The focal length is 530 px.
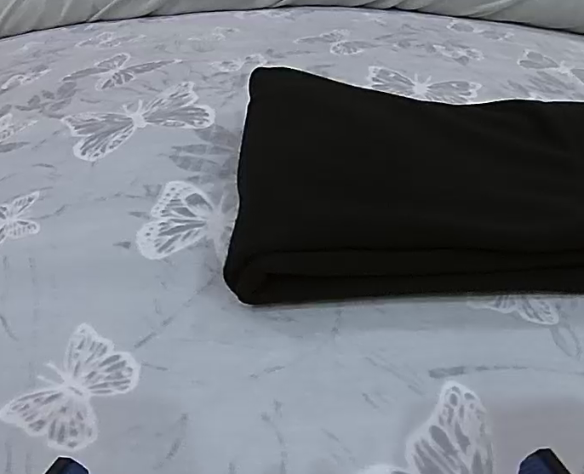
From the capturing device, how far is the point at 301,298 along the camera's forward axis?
0.943 ft

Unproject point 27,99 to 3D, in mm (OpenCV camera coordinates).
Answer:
(-334, -183, 594)

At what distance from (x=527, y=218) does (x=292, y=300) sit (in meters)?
0.14

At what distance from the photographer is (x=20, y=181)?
42.6 cm

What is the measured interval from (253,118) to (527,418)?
28.5cm

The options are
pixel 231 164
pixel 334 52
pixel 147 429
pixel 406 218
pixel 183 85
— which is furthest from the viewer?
pixel 334 52

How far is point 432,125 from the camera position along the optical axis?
368 mm

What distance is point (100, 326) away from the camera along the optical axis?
0.28m

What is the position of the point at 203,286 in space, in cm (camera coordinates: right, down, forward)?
(-5.3, 2.9, 30.8)

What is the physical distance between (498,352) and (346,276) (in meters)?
0.09

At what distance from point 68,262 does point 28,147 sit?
0.720 ft

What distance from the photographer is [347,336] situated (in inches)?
10.70

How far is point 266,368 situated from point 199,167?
0.21 metres

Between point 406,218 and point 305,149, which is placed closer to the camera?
point 406,218

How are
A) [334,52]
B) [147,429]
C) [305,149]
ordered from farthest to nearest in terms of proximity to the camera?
1. [334,52]
2. [305,149]
3. [147,429]

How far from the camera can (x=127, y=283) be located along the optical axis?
311 millimetres

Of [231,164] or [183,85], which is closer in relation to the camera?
[231,164]

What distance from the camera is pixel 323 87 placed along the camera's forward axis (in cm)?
41.6

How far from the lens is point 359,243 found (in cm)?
27.6

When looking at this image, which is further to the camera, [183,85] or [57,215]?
[183,85]

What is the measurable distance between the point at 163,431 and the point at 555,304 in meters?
0.23

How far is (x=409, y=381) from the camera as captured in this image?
24.7cm

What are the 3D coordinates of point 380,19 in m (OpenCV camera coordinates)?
(0.143, -0.367, 0.815)
